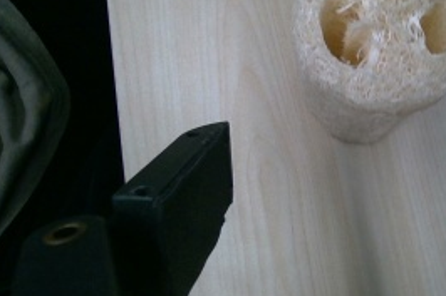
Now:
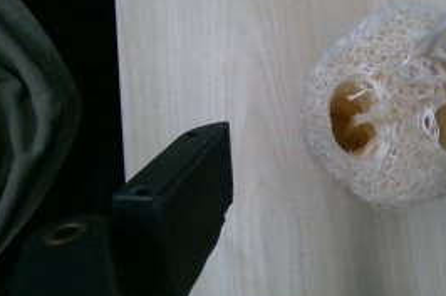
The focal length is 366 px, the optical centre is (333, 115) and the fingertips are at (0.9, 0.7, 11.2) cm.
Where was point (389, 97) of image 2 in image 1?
[376, 5]
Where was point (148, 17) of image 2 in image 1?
out of view
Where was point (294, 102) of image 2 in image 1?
[285, 59]
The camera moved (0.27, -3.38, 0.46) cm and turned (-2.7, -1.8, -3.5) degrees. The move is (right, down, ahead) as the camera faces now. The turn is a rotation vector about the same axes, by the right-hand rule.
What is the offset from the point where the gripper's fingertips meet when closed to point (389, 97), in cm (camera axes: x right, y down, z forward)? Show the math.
Match in image 1: (376, 5)
Lens distortion: small
Corrected for the turn = (376, 5) rotated by (2.7, 1.8, 3.5) degrees = (396, -11)
Parallax in y = -11 - 97 = -108 px
Pixels from centre = -11 - 115 = -126 px
Depth = (focal length · move down - pixels from centre · move ahead) / parallax = (366 · (-3.38) - (-126) · 0.46) / (-108) = (-1237.08 - (-57.96)) / (-108) = -1179.12 / (-108) = 10.9 cm
Right of the camera = (x - centre x) · depth / focal length = (389 - 333) · 10.9 / 366 = 1.7 cm
Down from the camera = (y - centre y) · depth / focal length = (97 - 115) · 10.9 / 366 = -0.5 cm
From the fingertips = (right, down, depth) - fingertips = (1.7, -0.5, 10.9) - (0.9, 0.7, 11.2) = (0.8, -1.2, -0.3) cm
Between the fingers? maybe
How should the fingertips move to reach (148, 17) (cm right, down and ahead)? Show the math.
Match in image 1: out of view, so can't triangulate
Depth ≈ 19.8 cm
Right of the camera = (x - centre x) · depth / focal length = (148 - 333) · 19.8 / 366 = -10.0 cm
Down from the camera = (y - centre y) · depth / focal length = (17 - 115) · 19.8 / 366 = -5.3 cm
From the fingertips = (right, down, depth) - fingertips = (-10.0, -5.3, 19.8) - (0.9, 0.7, 11.2) = (-10.9, -6.0, 8.6) cm
Between the fingers? no
